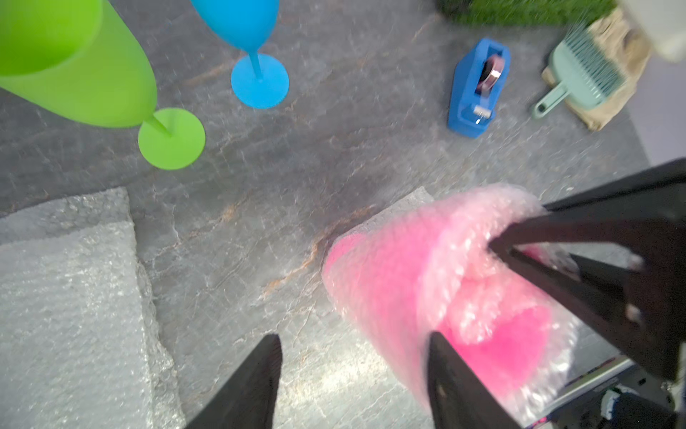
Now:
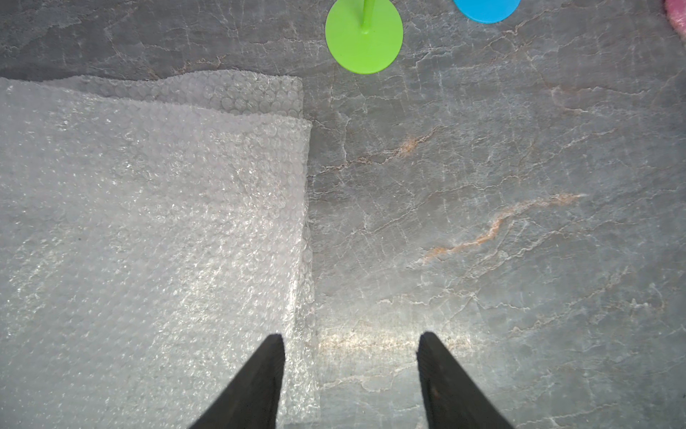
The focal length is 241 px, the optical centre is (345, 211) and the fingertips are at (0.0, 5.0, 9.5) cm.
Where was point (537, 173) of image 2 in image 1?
[335, 200]
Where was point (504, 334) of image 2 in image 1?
[344, 330]
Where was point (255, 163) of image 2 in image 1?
[84, 270]
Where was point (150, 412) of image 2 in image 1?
out of view
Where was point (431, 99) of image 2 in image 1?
[239, 171]
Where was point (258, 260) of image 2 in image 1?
[109, 348]
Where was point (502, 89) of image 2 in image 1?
[293, 149]
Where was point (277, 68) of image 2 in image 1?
[102, 184]
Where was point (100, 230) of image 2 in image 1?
out of view
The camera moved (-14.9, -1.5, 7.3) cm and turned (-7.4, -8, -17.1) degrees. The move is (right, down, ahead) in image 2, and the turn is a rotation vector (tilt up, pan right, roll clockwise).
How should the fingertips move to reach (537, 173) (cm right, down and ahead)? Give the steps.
In image 1: (335, 200)
Lens distortion: small
With the camera's turn undone = (335, 200) rotated by (7.4, 8, 17.1) degrees = (377, 171)
Disparity in x = 377 − 537 = -160 px
Pixels from centre = 377 − 345 = 32 px
Depth = (focal length × move right − pixels from centre × move ahead) / disparity = (241 × (-14.9) − 32 × 7.3) / (-160) = (-3590.9 − 233.6) / (-160) = -3824.5 / (-160) = 23.9 cm
Right of the camera ≈ 19.1 cm
Down from the camera ≈ -3.6 cm
From the fingertips = (right, down, depth) − fingertips = (19.1, -3.6, 23.9) − (0.0, 5.0, 9.5) = (19.1, -8.6, 14.4) cm
Would closing now pinch that exact spot? no
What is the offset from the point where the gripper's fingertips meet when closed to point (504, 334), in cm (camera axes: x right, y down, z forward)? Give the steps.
In image 1: (344, 330)
Lens distortion: small
With the camera's turn undone = (344, 330) rotated by (7.4, 8, 17.1) degrees = (348, 293)
Disparity in x = 348 − 504 = -156 px
Pixels from centre = 348 − 345 = 3 px
Depth = (focal length × move right − pixels from centre × move ahead) / disparity = (241 × (-14.9) − 3 × 7.3) / (-156) = (-3590.9 − 21.9) / (-156) = -3612.8 / (-156) = 23.2 cm
Right of the camera ≈ 15.4 cm
Down from the camera ≈ 11.0 cm
From the fingertips = (right, down, depth) − fingertips = (15.4, 11.0, 23.2) − (0.0, 5.0, 9.5) = (15.4, 6.0, 13.7) cm
Would closing now pinch that exact spot? no
